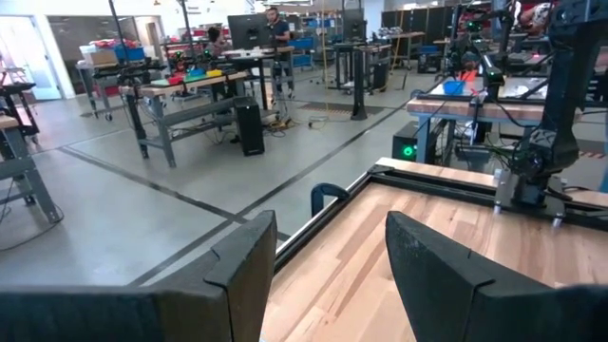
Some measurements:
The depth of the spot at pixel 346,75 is 6.17 metres.
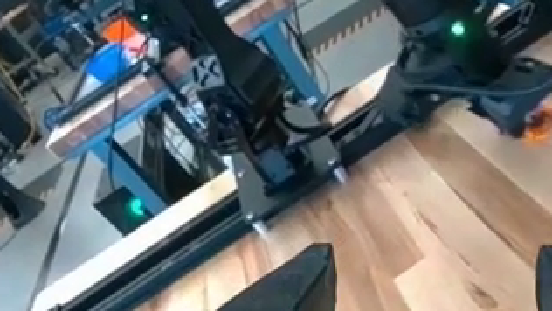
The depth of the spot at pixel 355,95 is 0.76 metres.
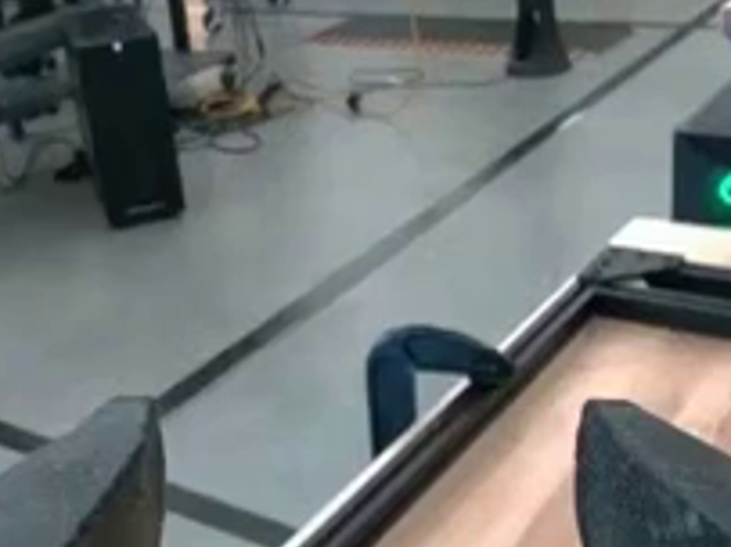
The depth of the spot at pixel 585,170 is 3.64 metres.
